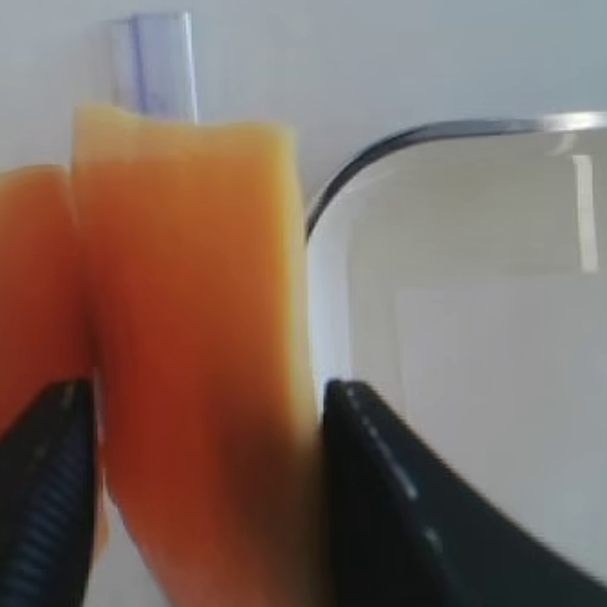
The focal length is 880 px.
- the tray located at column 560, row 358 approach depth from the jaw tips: 5.5 cm
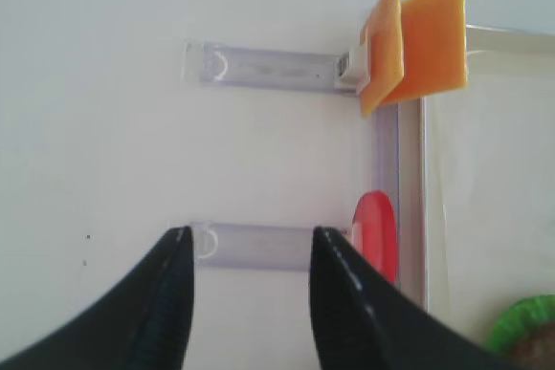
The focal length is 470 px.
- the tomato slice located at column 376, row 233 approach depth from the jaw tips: 16.7 cm
